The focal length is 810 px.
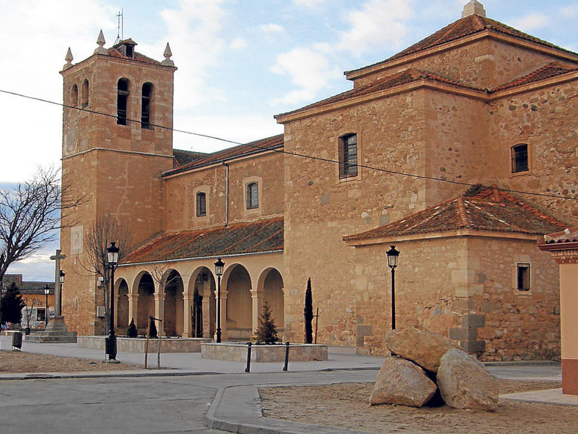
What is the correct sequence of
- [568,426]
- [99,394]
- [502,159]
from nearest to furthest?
1. [568,426]
2. [99,394]
3. [502,159]

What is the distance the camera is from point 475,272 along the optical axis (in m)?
20.7

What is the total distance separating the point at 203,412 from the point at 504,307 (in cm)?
1197

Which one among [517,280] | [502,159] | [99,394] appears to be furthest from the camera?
[502,159]

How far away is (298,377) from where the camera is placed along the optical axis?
16.9m

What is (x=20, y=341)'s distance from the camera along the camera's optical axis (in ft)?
86.6

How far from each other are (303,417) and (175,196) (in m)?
33.5

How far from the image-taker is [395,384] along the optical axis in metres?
11.3

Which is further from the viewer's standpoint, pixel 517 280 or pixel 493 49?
pixel 493 49

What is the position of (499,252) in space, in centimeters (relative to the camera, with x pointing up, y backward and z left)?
(-93, -2122, -555)

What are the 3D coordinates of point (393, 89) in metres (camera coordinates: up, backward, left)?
(3.98, -25.15, -3.25)

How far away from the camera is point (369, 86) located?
2778 cm

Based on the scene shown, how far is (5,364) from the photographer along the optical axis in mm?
20299

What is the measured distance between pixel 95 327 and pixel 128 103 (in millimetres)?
11829

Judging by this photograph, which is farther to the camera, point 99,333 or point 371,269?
point 99,333

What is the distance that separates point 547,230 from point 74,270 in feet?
92.5

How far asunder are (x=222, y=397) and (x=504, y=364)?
33.3ft

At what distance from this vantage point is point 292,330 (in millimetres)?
28486

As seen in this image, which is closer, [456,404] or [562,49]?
[456,404]

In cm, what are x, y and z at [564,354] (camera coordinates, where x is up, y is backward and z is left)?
(-229, -1331, -457)

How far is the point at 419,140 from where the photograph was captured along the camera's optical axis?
2433 centimetres

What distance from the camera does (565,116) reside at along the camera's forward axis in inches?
930

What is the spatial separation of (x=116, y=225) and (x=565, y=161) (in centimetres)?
2499
